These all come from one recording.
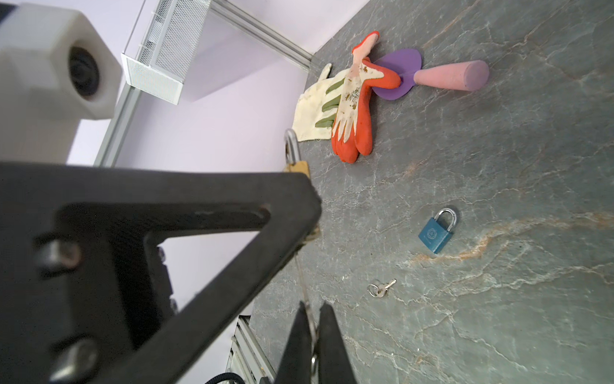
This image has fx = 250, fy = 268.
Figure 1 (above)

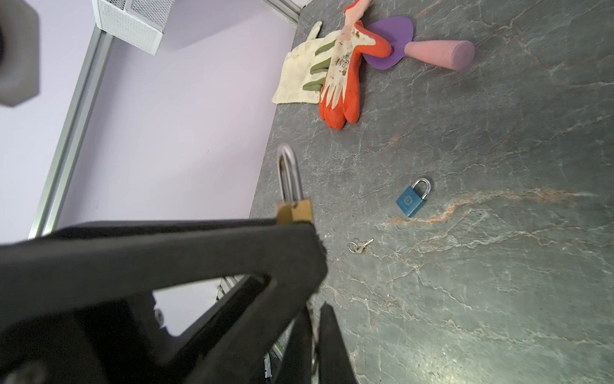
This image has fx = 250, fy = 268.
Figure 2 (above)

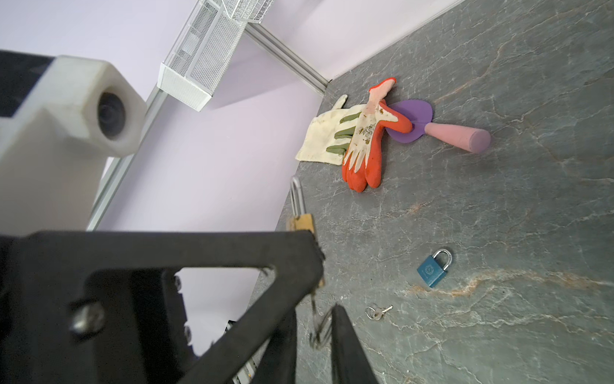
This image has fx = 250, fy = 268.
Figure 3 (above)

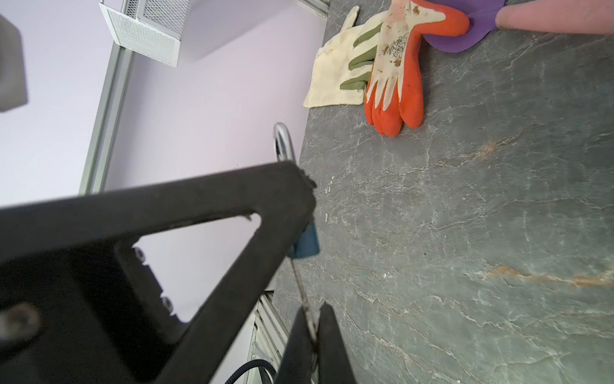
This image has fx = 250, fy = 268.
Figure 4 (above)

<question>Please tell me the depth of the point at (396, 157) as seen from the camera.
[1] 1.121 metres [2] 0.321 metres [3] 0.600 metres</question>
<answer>[2]</answer>
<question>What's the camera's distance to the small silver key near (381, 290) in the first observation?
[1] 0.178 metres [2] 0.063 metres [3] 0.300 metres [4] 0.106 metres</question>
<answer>[3]</answer>
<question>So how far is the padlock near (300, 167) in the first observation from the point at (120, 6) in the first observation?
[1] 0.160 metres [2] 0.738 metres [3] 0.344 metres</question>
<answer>[2]</answer>
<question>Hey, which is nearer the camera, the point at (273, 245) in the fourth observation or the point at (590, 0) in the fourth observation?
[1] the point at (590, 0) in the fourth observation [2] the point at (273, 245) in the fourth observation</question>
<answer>[2]</answer>
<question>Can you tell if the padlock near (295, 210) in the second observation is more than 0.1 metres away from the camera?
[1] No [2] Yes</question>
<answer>[1]</answer>
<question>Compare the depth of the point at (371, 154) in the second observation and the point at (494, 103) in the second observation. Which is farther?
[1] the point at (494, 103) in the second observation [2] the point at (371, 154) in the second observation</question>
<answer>[2]</answer>
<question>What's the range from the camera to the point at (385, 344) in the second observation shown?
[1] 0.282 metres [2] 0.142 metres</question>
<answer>[1]</answer>
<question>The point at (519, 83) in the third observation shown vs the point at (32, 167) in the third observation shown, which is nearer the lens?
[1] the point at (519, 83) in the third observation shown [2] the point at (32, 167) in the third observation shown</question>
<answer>[2]</answer>
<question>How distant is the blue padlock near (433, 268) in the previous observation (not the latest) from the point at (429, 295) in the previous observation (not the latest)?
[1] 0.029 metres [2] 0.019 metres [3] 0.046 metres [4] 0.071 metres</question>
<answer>[1]</answer>
